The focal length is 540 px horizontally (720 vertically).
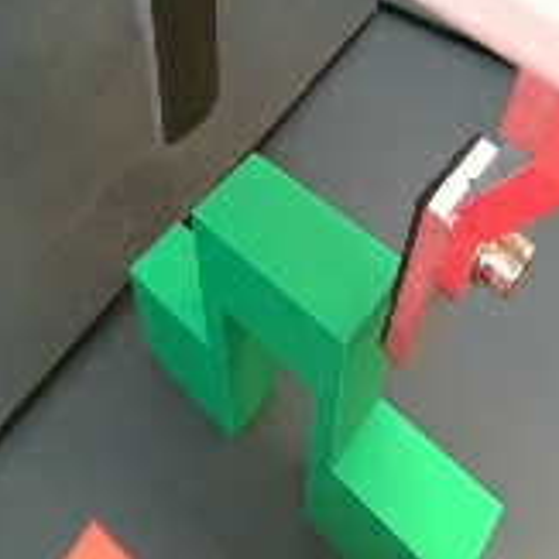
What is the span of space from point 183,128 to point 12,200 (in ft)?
0.37

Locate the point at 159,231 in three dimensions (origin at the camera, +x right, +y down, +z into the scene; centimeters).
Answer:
(-6.5, -1.9, 29.1)

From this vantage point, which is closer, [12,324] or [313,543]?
[313,543]

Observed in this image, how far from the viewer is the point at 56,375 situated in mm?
260

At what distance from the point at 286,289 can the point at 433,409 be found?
12.6cm

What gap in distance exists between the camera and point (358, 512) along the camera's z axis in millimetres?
188

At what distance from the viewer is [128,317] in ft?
0.92

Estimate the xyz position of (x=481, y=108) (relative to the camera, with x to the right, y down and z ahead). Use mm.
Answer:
(135, -85, 370)

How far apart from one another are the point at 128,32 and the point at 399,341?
0.714ft

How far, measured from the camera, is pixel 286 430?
24.5 cm

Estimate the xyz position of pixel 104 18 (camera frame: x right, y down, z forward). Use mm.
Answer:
(-92, -102, 282)

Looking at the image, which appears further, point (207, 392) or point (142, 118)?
point (142, 118)

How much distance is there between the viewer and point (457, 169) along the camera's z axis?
0.12m

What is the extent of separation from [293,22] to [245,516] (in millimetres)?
249

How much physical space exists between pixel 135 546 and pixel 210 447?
4.6cm

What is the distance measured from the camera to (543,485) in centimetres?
23.3

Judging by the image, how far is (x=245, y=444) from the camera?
0.24m

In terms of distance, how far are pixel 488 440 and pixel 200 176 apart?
184 millimetres

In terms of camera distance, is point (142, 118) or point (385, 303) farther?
point (142, 118)

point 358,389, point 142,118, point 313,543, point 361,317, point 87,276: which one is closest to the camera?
point 361,317

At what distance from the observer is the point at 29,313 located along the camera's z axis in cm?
24.5

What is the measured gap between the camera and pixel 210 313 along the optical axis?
0.652 ft

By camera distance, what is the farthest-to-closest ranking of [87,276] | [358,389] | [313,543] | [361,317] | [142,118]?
[142,118] > [87,276] > [313,543] > [358,389] > [361,317]
